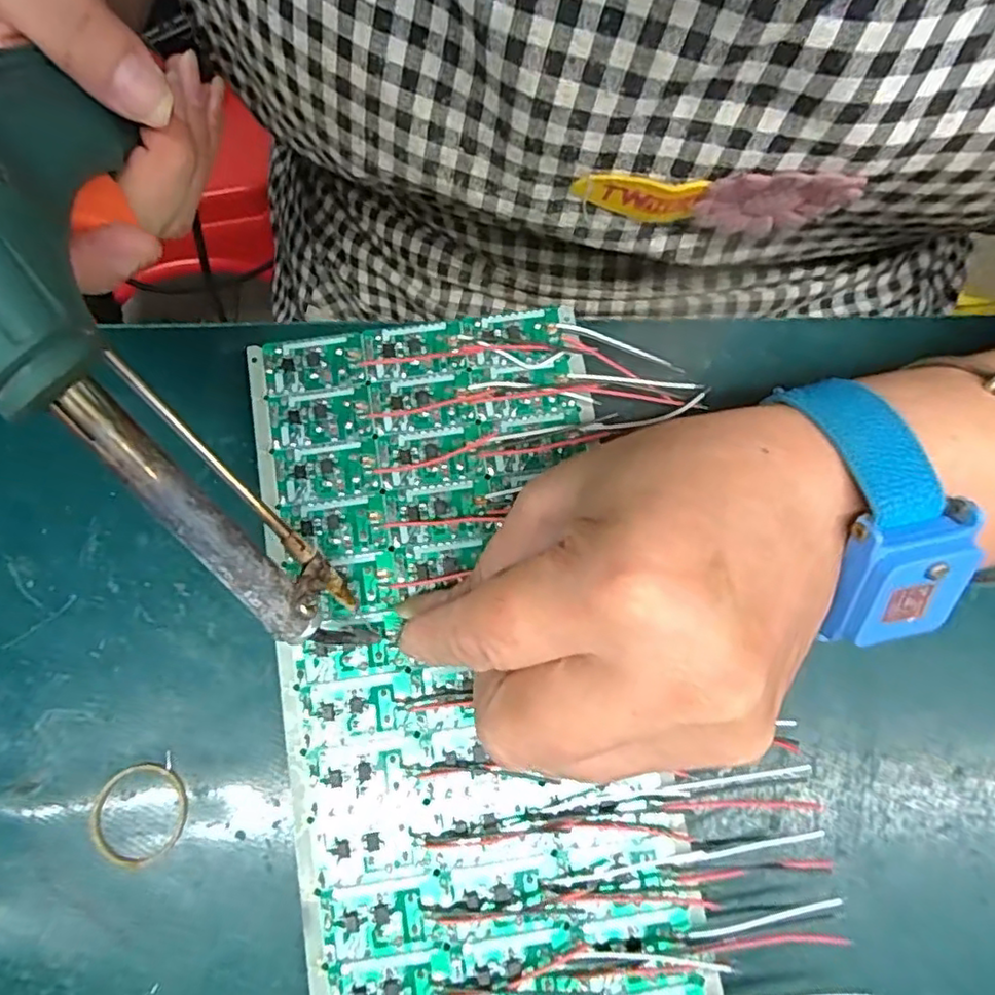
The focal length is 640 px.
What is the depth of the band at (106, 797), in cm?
19.9
